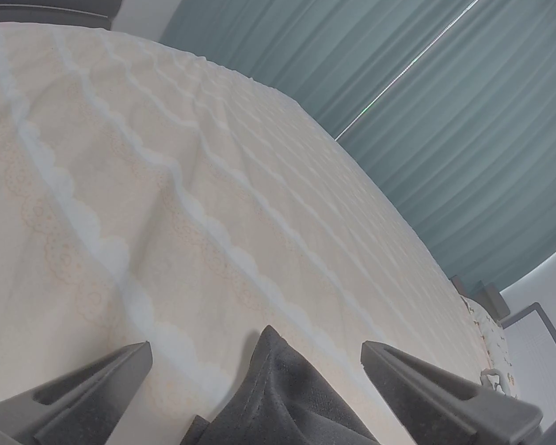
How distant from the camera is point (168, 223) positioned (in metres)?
0.13

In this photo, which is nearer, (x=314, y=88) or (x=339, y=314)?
(x=339, y=314)

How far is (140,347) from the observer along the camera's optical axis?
7.3 centimetres

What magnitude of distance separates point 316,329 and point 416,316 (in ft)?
0.95

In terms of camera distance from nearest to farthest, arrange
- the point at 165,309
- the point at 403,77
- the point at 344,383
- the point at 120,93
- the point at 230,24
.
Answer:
1. the point at 165,309
2. the point at 344,383
3. the point at 120,93
4. the point at 403,77
5. the point at 230,24

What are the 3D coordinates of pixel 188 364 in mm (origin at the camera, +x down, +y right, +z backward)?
(67, -41, -91)

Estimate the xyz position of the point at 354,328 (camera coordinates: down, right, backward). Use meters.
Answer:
(0.099, 0.074, -0.201)

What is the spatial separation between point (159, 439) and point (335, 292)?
0.19 m

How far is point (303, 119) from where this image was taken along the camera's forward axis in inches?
33.29

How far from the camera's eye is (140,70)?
0.25m

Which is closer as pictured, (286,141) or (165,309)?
(165,309)

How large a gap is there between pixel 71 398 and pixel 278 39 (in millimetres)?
1785

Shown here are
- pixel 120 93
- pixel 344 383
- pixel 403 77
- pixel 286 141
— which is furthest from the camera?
pixel 403 77

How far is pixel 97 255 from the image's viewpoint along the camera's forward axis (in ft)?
0.29

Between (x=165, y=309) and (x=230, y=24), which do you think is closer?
(x=165, y=309)

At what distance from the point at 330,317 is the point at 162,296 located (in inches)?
5.53

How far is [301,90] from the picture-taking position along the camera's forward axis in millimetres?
1386

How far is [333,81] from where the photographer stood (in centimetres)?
129.6

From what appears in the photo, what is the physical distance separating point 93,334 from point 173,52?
508mm

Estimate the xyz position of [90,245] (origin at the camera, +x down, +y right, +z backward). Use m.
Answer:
(0.010, -0.089, -0.088)

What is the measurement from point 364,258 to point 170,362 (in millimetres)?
299

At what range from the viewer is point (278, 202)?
0.25m

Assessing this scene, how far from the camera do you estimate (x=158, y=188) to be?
13.8 centimetres
